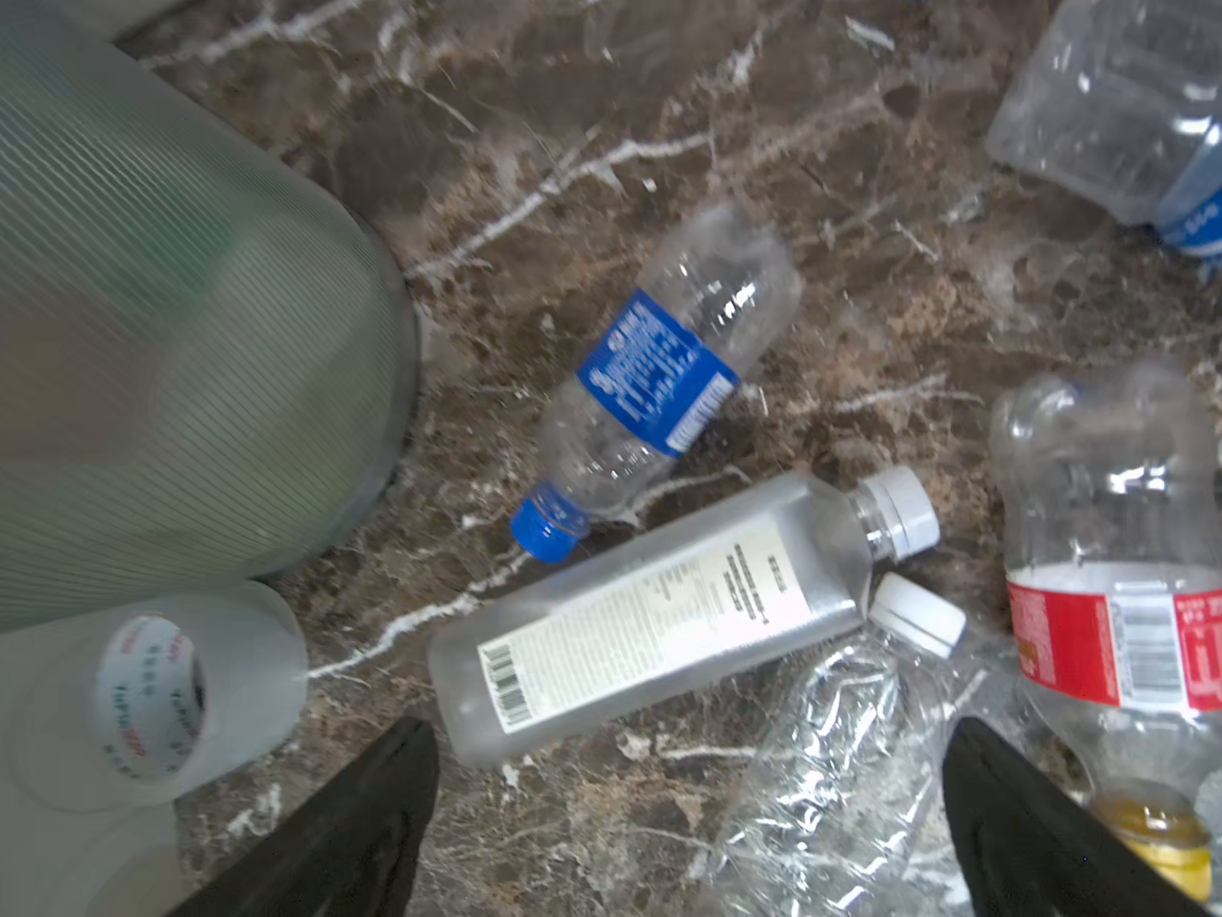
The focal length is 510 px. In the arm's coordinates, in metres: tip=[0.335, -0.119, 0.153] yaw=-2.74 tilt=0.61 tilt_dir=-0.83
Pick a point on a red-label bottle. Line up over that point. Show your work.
Red-label bottle: at (1119, 604)
Going straight down, the gripper lands at: (739, 641)
Gap right in the image ≈ 0.114 m
Gap up in the image ≈ 0.016 m
Image right, in the arm's axes = (cos(yaw), sin(yaw)) = (cos(-2.74), sin(-2.74)) = (-0.920, -0.391)
Image up, in the arm's axes = (-sin(yaw), cos(yaw)) = (0.391, -0.920)
Move = gap right * image right + gap up * image up = 0.114 * (-0.920, -0.391) + 0.016 * (0.391, -0.920) = (-0.099, -0.059) m
New position = tip + move = (0.335, -0.119) + (-0.099, -0.059) = (0.236, -0.178) m
Length of the move = sqrt((-0.099)^2 + (-0.059)^2) = 0.115 m
Lined up to begin with (within 0.02 m)? 0.115 >= 0.02, so no
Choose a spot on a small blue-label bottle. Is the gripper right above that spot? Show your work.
Small blue-label bottle: at (658, 373)
Going straight down, the gripper lands at: (739, 641)
Gap right in the image ≈ -0.029 m
Gap up in the image ≈ 0.091 m
Image right, in the arm's axes = (cos(yaw), sin(yaw)) = (cos(-2.74), sin(-2.74)) = (-0.920, -0.391)
Image up, in the arm's axes = (-sin(yaw), cos(yaw)) = (0.391, -0.920)
Move = gap right * image right + gap up * image up = -0.029 * (-0.920, -0.391) + 0.091 * (0.391, -0.920) = (0.062, -0.072) m
New position = tip + move = (0.335, -0.119) + (0.062, -0.072) = (0.397, -0.191) m
Length of the move = sqrt(0.062^2 + (-0.072)^2) = 0.095 m
Lined up (within 0.02 m)? 0.095 >= 0.02, so no
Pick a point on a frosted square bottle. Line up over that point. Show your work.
Frosted square bottle: at (651, 620)
Going straight down, the gripper lands at: (739, 641)
Gap right in the image ≈ -0.032 m
Gap up in the image ≈ 0.006 m
Image right, in the arm's axes = (cos(yaw), sin(yaw)) = (cos(-2.74), sin(-2.74)) = (-0.920, -0.391)
Image up, in the arm's axes = (-sin(yaw), cos(yaw)) = (0.391, -0.920)
Move = gap right * image right + gap up * image up = -0.032 * (-0.920, -0.391) + 0.006 * (0.391, -0.920) = (0.032, 0.007) m
New position = tip + move = (0.335, -0.119) + (0.032, 0.007) = (0.367, -0.112) m
Length of the move = sqrt(0.032^2 + 0.007^2) = 0.033 m
Lined up to begin with (within 0.02 m)? 0.033 >= 0.02, so no
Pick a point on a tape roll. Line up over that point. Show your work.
Tape roll: at (150, 698)
Going straight down, the gripper lands at: (739, 641)
Gap right in the image ≈ -0.326 m
Gap up in the image ≈ -0.051 m
Image right, in the arm's axes = (cos(yaw), sin(yaw)) = (cos(-2.74), sin(-2.74)) = (-0.920, -0.391)
Image up, in the arm's axes = (-sin(yaw), cos(yaw)) = (0.391, -0.920)
Move = gap right * image right + gap up * image up = -0.326 * (-0.920, -0.391) + (-0.051) * (0.391, -0.920) = (0.280, 0.174) m
New position = tip + move = (0.335, -0.119) + (0.280, 0.174) = (0.615, 0.055) m
Length of the move = sqrt(0.280^2 + 0.174^2) = 0.330 m
Lined up to begin with (within 0.02 m)? 0.330 >= 0.02, so no
